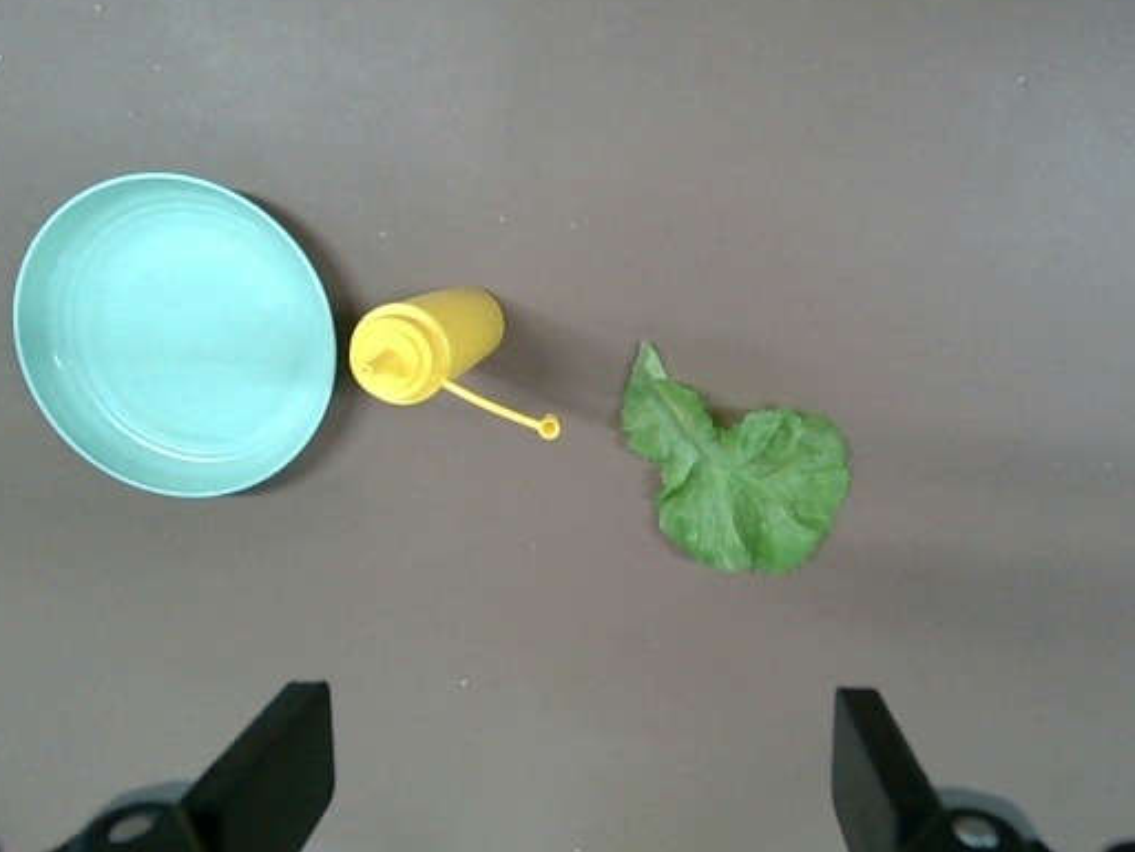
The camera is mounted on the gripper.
line length the mint-green plate located at (175,333) to the ruffled green lettuce leaf located at (740,483) (cm): 36.8
the mint-green plate physical width (cm): 19.9
proximity winner the ruffled green lettuce leaf vs the yellow squeeze bottle: yellow squeeze bottle
camera-to-mint-green plate distance (cm): 53.7
